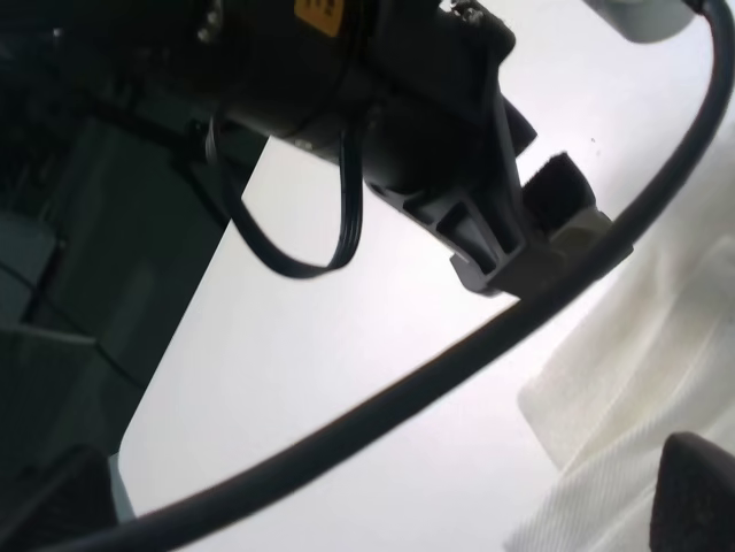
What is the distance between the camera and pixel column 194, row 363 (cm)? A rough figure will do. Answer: Around 67 cm
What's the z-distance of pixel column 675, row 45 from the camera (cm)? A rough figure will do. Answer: Around 35 cm
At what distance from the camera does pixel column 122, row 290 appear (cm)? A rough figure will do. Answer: Around 254 cm
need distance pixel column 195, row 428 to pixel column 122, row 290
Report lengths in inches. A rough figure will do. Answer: Around 80 in
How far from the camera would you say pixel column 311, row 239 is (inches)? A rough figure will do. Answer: Around 22 in
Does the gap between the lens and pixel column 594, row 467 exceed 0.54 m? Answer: Nope
